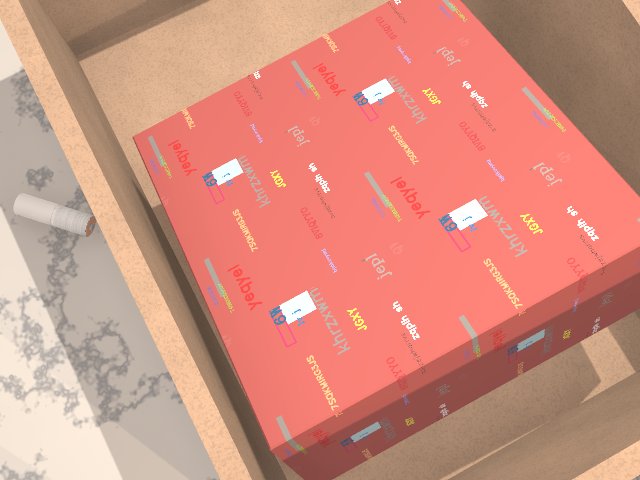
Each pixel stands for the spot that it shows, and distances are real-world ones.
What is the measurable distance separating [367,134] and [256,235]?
0.250ft

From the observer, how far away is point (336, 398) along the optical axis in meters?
0.315

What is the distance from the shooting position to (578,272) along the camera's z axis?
318mm

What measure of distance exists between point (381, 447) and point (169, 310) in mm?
142

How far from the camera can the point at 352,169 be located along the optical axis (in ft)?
1.211

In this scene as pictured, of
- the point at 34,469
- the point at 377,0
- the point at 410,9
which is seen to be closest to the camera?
the point at 410,9

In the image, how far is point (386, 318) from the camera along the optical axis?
32.7 cm

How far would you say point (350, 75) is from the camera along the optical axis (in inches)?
15.69

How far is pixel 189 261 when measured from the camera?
0.364 m

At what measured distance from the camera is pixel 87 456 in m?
0.452

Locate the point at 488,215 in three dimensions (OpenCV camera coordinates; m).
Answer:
(0.077, -0.011, 0.341)

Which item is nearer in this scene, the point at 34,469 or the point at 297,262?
the point at 297,262

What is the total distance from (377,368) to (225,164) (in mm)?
139

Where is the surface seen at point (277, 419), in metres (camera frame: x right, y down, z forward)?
(-0.018, 0.076, 0.316)

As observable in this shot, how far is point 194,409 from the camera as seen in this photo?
29.3cm

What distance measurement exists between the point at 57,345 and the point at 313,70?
0.234m

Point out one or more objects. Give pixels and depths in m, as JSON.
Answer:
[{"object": "battery", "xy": [54, 214], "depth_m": 0.474}]

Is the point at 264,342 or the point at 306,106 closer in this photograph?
the point at 264,342
